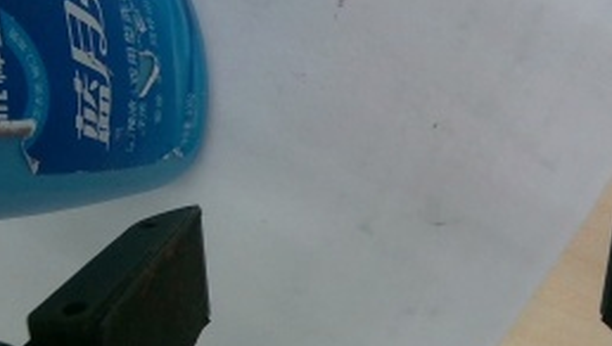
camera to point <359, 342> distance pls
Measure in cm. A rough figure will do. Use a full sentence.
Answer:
The range from the camera to point <359, 342> is 20 centimeters.
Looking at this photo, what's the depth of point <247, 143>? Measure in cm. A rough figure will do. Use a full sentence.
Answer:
Point <247, 143> appears at a camera distance of 20 centimeters.
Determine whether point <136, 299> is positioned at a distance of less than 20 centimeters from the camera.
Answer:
yep
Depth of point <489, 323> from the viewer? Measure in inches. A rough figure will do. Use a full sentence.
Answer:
The camera is separated from point <489, 323> by 7 inches.
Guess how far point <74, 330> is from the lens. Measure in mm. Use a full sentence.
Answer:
From the lens, point <74, 330> is about 63 millimeters away.
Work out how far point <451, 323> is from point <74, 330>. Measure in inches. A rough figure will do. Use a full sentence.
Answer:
The estimated distance from point <74, 330> to point <451, 323> is 6 inches.
